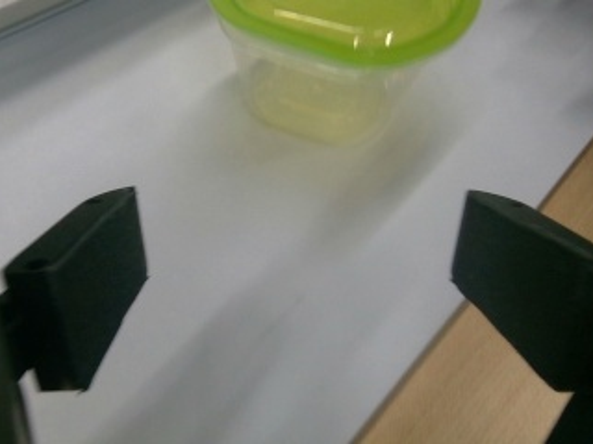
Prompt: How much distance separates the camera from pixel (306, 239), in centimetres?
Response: Around 17 centimetres.

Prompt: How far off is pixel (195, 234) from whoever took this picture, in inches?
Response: 6 inches, roughly.

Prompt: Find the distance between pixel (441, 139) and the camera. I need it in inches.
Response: I'd say 8 inches.

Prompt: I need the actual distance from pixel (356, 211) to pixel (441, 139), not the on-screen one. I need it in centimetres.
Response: That's roughly 6 centimetres.

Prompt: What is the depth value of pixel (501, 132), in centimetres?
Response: Estimated at 21 centimetres.

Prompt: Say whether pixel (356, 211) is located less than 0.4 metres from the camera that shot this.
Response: Yes.

